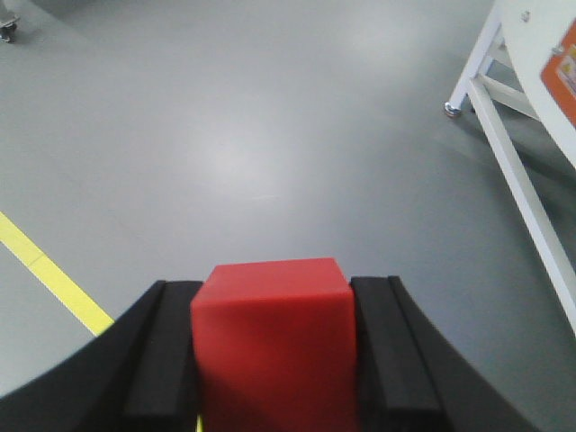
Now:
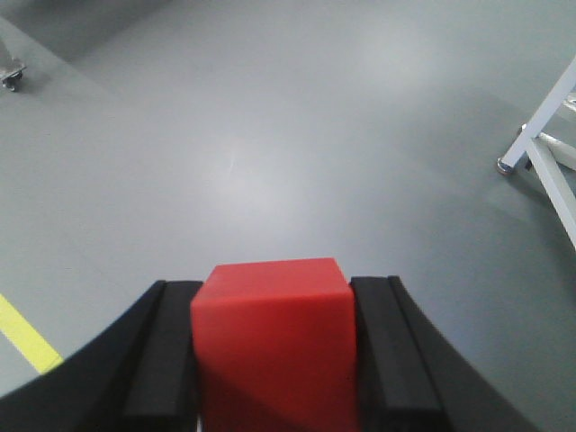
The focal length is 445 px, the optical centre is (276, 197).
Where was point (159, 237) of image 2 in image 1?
[137, 163]
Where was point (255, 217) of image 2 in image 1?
[224, 149]
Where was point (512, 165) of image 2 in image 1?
[457, 107]
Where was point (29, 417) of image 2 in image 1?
on the gripper
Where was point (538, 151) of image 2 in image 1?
[476, 90]
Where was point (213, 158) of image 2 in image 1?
[189, 101]
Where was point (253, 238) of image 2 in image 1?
[221, 166]
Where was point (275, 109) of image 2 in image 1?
[248, 60]
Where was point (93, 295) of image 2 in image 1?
[76, 209]
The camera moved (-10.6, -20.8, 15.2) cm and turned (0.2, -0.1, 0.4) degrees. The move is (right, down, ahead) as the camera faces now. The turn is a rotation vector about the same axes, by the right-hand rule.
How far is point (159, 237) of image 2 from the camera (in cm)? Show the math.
Match in image 1: (137, 163)
Lens distortion: small
Without the rotation = (137, 163) rotated by (-0.2, 0.1, -0.4) degrees = (138, 166)
Parallax in y = 166 - 237 = -71 px
Pixels from centre = 166 - 197 = -31 px
Depth = (focal length · move down - pixels from centre · move ahead) / parallax = (445 · (-20.8) - (-31) · 15.2) / (-71) = (-9256 - (-471.2)) / (-71) = -8784.8 / (-71) = 123.7 cm
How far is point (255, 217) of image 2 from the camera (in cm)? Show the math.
Match in image 1: (224, 149)
Lens distortion: small
Without the rotation = (224, 149) rotated by (-0.2, 0.1, -0.4) degrees = (224, 151)
Parallax in y = 151 - 217 = -66 px
Pixels from centre = 151 - 197 = -46 px
Depth = (focal length · move down - pixels from centre · move ahead) / parallax = (445 · (-20.8) - (-46) · 15.2) / (-66) = (-9256 - (-699.2)) / (-66) = -8556.8 / (-66) = 129.6 cm
